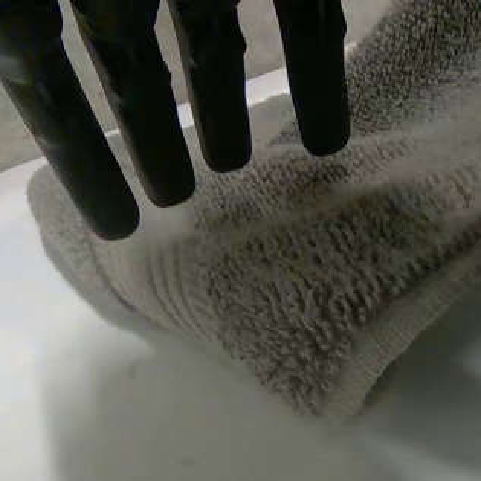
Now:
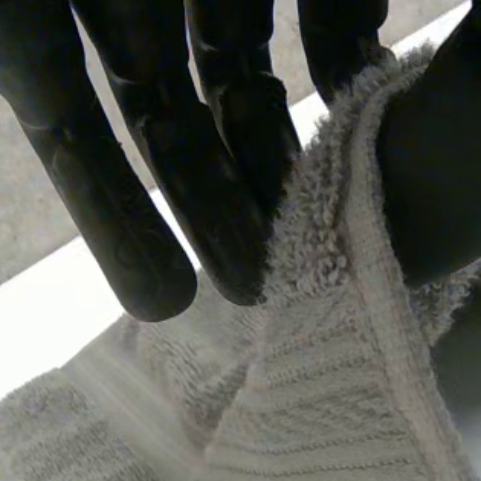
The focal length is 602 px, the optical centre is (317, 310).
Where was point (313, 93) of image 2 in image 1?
hidden
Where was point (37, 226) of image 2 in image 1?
out of view
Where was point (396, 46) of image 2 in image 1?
hidden
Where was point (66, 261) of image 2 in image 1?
out of view
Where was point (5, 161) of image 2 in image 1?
out of view
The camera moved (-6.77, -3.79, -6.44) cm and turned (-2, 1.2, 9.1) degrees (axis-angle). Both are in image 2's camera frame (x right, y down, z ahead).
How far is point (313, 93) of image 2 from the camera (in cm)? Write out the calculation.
Match in image 1: hidden, so can't triangulate
Estimated depth: about 76.1 cm
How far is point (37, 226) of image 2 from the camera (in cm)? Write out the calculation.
Match in image 1: out of view, so can't triangulate
Estimated depth: about 63.1 cm
